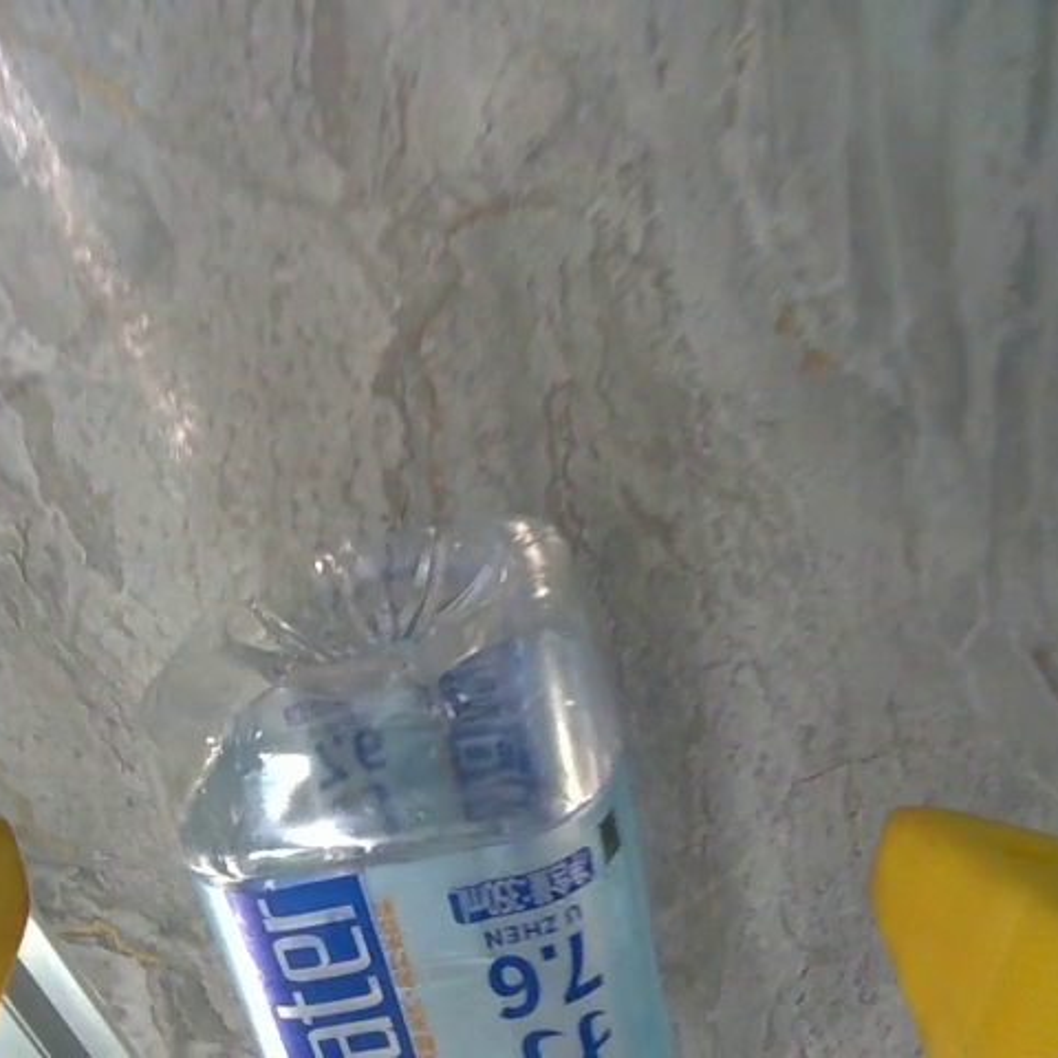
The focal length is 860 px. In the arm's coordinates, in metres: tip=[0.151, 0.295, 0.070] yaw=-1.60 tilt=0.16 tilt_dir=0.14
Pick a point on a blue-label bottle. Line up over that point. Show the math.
Blue-label bottle: at (417, 882)
Where the gripper would land: (451, 849)
Error right in the image: about -0.004 m
Error up in the image: about -0.003 m
Image right, in the arm's axes = (cos(yaw), sin(yaw)) = (cos(-1.60), sin(-1.60)) = (-0.029, -1.000)
Image up, in the arm's axes = (-sin(yaw), cos(yaw)) = (1.000, -0.029)
Move = error right * image right + error up * image up = -0.004 * (-0.029, -1.000) + (-0.003) * (1.000, -0.029) = (-0.003, 0.004) m
Target = tip + move = (0.151, 0.295) + (-0.003, 0.004) = (0.148, 0.299) m
Distance to move = sqrt((-0.003)^2 + 0.004^2) = 0.005 m
Lined up to begin with (within 0.02 m)? 0.005 < 0.02, so yes
